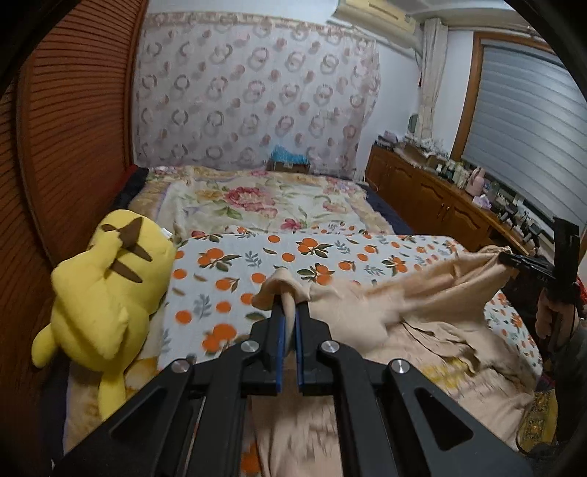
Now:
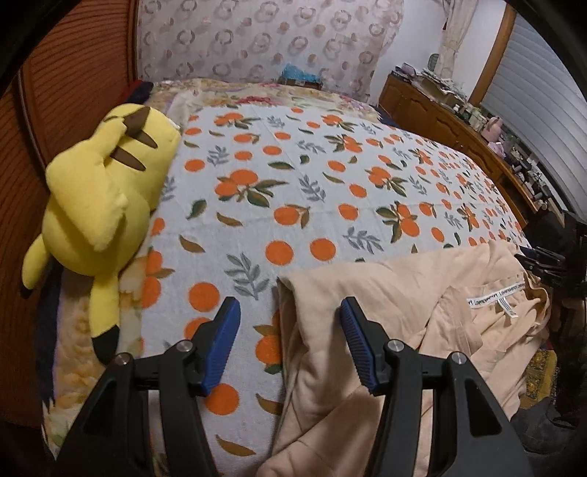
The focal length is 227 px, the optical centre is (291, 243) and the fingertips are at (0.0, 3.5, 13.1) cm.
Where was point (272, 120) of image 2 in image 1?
[249, 256]
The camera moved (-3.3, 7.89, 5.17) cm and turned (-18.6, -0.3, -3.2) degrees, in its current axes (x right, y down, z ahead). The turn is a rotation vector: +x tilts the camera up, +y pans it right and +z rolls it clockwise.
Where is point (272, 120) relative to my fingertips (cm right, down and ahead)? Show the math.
Match in image 1: (249, 256)
Lens distortion: too large to triangulate
Depth ~ 28.3 cm
Right of the camera ~ -2.7 cm
Down from the camera ~ -17.4 cm
Offset = (right, down, depth) - fingertips = (-2.7, -17.4, 28.3) - (0.0, 3.5, 13.1) = (-2.7, -20.9, 15.2) cm
If I closed now, would that point be between the fingertips? no
